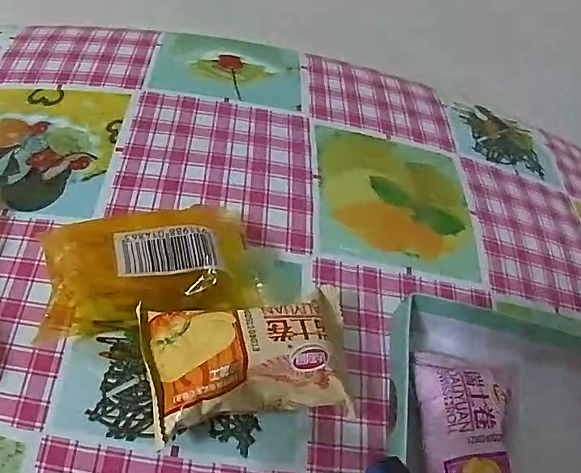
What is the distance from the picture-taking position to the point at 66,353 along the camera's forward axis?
0.714 feet

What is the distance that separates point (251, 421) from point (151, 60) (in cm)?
28.1

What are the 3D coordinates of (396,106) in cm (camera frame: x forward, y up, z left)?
(39.7, 10.7, -9.0)

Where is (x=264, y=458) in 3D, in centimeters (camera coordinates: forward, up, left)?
(20.9, -9.9, 0.9)

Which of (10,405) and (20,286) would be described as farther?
(20,286)

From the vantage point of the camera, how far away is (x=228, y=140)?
1.080 feet

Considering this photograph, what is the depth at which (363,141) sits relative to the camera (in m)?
0.359

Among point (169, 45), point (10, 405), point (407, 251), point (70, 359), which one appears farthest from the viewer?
point (169, 45)

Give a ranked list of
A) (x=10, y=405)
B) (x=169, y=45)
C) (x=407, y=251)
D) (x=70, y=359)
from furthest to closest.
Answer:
(x=169, y=45), (x=407, y=251), (x=70, y=359), (x=10, y=405)

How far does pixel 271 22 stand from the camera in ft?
1.301

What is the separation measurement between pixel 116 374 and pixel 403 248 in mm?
186

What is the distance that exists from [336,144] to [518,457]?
0.761 feet

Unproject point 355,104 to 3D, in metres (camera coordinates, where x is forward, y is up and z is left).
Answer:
(0.385, 0.104, -0.054)

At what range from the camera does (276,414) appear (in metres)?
0.224

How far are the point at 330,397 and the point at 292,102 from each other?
9.16 inches

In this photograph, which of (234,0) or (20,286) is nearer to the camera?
(20,286)

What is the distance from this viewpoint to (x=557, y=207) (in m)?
0.383

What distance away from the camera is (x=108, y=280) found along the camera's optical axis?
0.208m

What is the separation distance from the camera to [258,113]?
35.4cm

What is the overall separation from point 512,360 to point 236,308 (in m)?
0.169

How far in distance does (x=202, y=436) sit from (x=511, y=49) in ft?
1.368

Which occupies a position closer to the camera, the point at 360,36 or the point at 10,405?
the point at 10,405

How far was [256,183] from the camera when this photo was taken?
0.309 m
